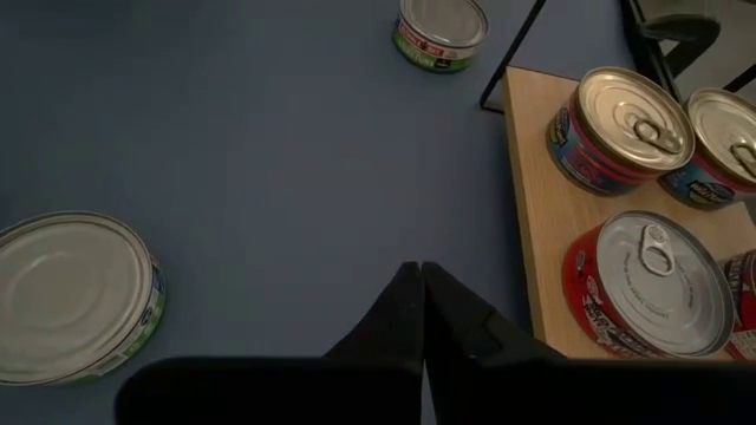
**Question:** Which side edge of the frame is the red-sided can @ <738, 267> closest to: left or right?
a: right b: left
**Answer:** a: right

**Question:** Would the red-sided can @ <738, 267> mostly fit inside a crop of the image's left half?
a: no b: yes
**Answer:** a: no

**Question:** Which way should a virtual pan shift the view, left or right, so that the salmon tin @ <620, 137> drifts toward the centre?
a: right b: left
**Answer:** a: right

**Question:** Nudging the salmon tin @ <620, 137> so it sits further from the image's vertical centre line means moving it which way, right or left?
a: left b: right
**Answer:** b: right

